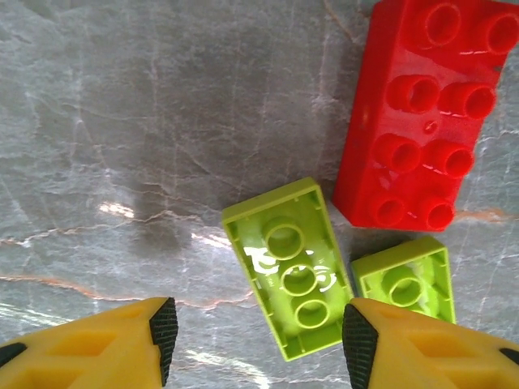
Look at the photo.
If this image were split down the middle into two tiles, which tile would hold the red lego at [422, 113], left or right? right
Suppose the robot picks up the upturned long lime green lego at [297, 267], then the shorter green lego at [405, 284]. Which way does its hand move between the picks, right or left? right
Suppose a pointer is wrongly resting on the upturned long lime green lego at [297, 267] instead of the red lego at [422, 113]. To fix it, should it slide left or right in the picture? right
